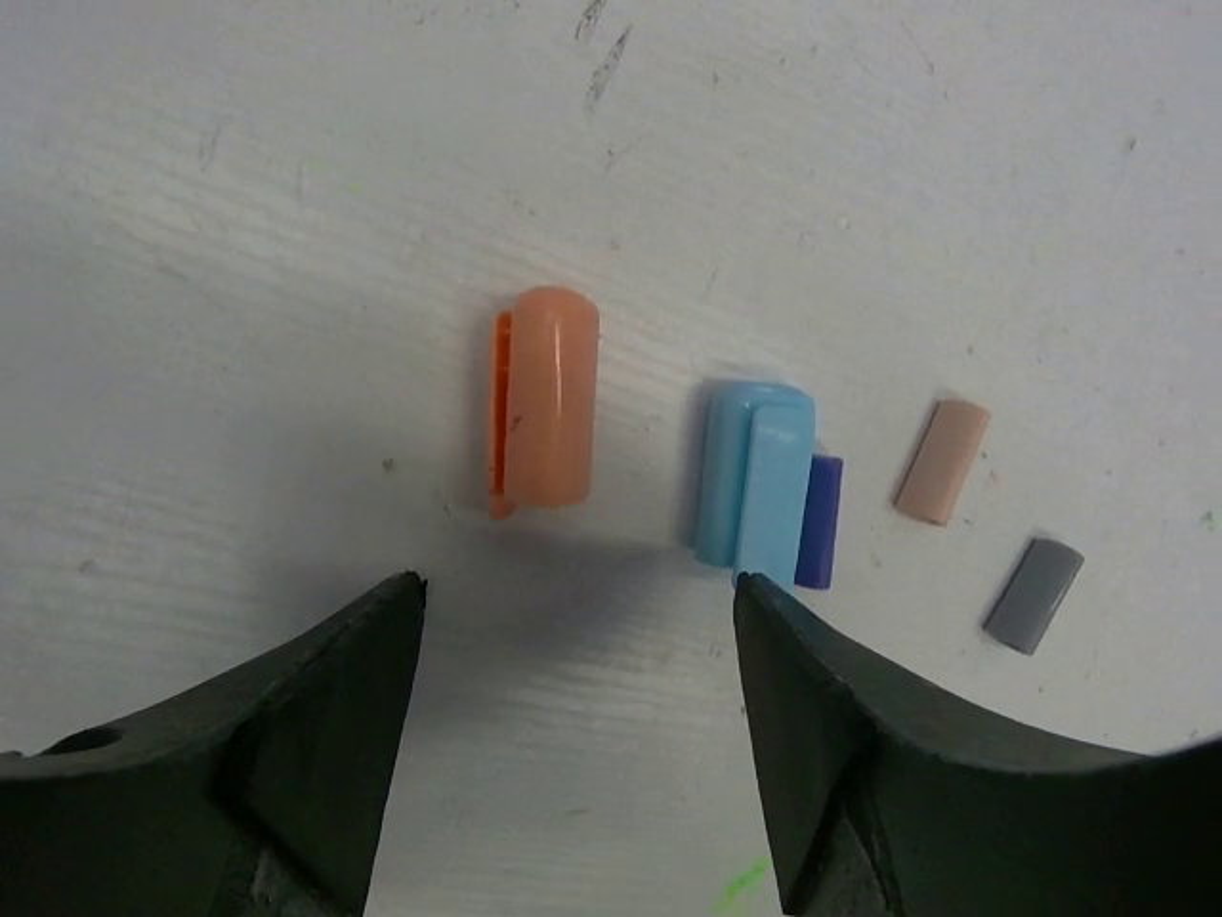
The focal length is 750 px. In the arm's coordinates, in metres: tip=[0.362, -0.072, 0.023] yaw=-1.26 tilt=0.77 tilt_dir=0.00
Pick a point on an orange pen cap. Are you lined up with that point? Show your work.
Orange pen cap: at (545, 342)
Where the gripper would land if it went straight down: (566, 570)
Offset right in the picture: about -0.009 m
Offset up in the picture: about 0.047 m
Picture right, in the arm's axes = (cos(yaw), sin(yaw)) = (cos(-1.26), sin(-1.26)) = (0.306, -0.952)
Picture up, in the arm's axes = (-sin(yaw), cos(yaw)) = (0.952, 0.306)
Move = offset right * picture right + offset up * picture up = -0.009 * (0.306, -0.952) + 0.047 * (0.952, 0.306) = (0.042, 0.023) m
Goal = tip + move = (0.362, -0.072) + (0.042, 0.023) = (0.404, -0.049) m
Distance to move = sqrt(0.042^2 + 0.023^2) = 0.048 m
Lined up (within 0.02 m)? 0.048 >= 0.02, so no
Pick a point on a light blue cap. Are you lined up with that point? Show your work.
Light blue cap: at (760, 425)
Where the gripper would land if it went straight down: (566, 570)
Offset right in the picture: about 0.037 m
Offset up in the picture: about 0.032 m
Picture right, in the arm's axes = (cos(yaw), sin(yaw)) = (cos(-1.26), sin(-1.26)) = (0.306, -0.952)
Picture up, in the arm's axes = (-sin(yaw), cos(yaw)) = (0.952, 0.306)
Move = offset right * picture right + offset up * picture up = 0.037 * (0.306, -0.952) + 0.032 * (0.952, 0.306) = (0.042, -0.025) m
Goal = tip + move = (0.362, -0.072) + (0.042, -0.025) = (0.404, -0.097) m
Distance to move = sqrt(0.042^2 + (-0.025)^2) = 0.049 m
Lined up (within 0.02 m)? 0.049 >= 0.02, so no
